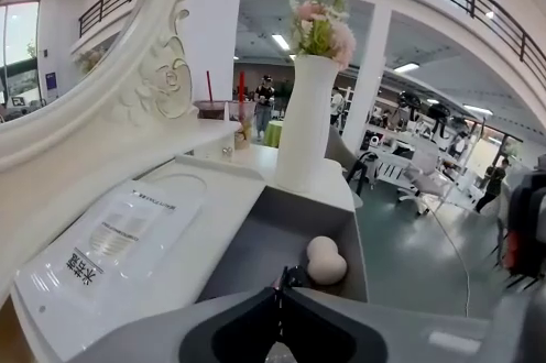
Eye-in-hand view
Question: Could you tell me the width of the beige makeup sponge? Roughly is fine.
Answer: 0.04 m

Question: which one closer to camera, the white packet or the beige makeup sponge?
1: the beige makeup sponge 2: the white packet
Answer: 2: the white packet

